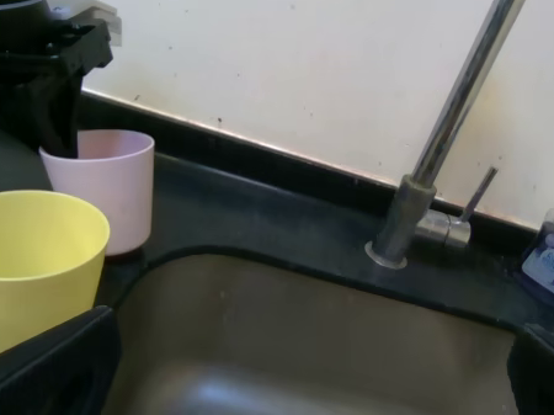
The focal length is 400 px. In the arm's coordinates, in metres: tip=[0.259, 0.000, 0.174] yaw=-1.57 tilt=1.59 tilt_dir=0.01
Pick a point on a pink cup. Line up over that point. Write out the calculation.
Pink cup: pixel (108, 184)
Where the gripper would land: below the image
Gap right in the image ≈ -0.127 m
Gap up in the image ≈ 0.170 m
Image right, in the arm's axes = (cos(yaw), sin(yaw)) = (cos(-1.57), sin(-1.57)) = (0.001, -1.000)
Image up, in the arm's axes = (-sin(yaw), cos(yaw)) = (1.000, 0.001)
Move = gap right · image right + gap up · image up = -0.127 · (0.001, -1.000) + 0.170 · (1.000, 0.001) = (0.170, 0.127) m
Target = tip + move = (0.259, 0.000) + (0.170, 0.127) = (0.429, 0.127) m
Length of the move = √(0.170² + 0.127²) = 0.212 m
Lined up already (within 0.02 m)? 0.212 ≥ 0.02, so no
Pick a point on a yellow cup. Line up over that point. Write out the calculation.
Yellow cup: pixel (14, 267)
Where the gripper would land: below the image
Gap right in the image ≈ -0.153 m
Gap up in the image ≈ 0.113 m
Image right, in the arm's axes = (cos(yaw), sin(yaw)) = (cos(-1.57), sin(-1.57)) = (0.001, -1.000)
Image up, in the arm's axes = (-sin(yaw), cos(yaw)) = (1.000, 0.001)
Move = gap right · image right + gap up · image up = -0.153 · (0.001, -1.000) + 0.113 · (1.000, 0.001) = (0.113, 0.153) m
Target = tip + move = (0.259, 0.000) + (0.113, 0.153) = (0.372, 0.153) m
Length of the move = √(0.113² + 0.153²) = 0.190 m
Lined up already (within 0.02 m)? 0.190 ≥ 0.02, so no
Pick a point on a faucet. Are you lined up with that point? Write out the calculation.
Faucet: pixel (452, 107)
Where the gripper would land: below the image
Gap right in the image ≈ 0.113 m
Gap up in the image ≈ 0.279 m
Image right, in the arm's axes = (cos(yaw), sin(yaw)) = (cos(-1.57), sin(-1.57)) = (0.001, -1.000)
Image up, in the arm's axes = (-sin(yaw), cos(yaw)) = (1.000, 0.001)
Move = gap right · image right + gap up · image up = 0.113 · (0.001, -1.000) + 0.279 · (1.000, 0.001) = (0.279, -0.113) m
Target = tip + move = (0.259, 0.000) + (0.279, -0.113) = (0.538, -0.113) m
Length of the move = √(0.279² + (-0.113)²) = 0.301 m
Lined up (within 0.02 m)? 0.301 ≥ 0.02, so no
